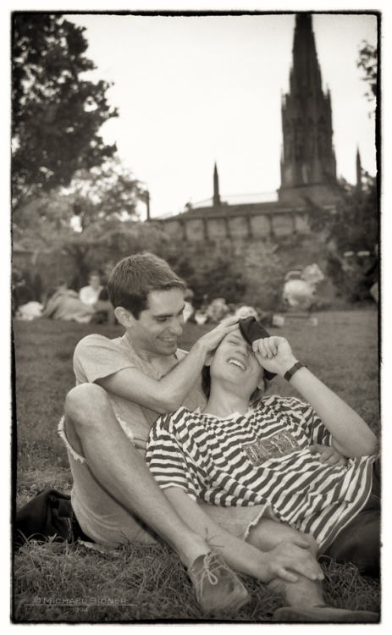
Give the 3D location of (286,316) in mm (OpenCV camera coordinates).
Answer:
(478, -7, 3256)

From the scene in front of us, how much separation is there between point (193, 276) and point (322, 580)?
62.3 inches

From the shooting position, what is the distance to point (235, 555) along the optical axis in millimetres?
2377

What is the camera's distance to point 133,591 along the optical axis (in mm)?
2484

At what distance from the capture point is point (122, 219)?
329 centimetres

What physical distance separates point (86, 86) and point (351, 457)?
223 centimetres

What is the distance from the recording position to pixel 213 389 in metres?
2.69

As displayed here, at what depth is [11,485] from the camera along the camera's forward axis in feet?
9.52

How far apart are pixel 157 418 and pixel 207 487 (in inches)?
14.2

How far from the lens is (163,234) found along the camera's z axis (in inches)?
128

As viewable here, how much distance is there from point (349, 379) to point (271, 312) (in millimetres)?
532

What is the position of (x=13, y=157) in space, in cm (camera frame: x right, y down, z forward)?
(-90, -79, 304)

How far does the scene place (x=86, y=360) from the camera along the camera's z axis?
263cm

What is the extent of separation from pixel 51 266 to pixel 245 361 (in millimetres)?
1205

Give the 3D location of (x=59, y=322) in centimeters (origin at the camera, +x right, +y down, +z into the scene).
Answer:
(-70, 2, 318)

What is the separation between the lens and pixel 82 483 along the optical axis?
264 centimetres

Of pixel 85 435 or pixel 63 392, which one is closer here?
pixel 85 435

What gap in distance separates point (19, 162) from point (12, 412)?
1232mm

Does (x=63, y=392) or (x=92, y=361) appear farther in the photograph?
(x=63, y=392)

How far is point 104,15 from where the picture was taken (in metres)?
3.03

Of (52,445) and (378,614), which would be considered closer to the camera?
(378,614)
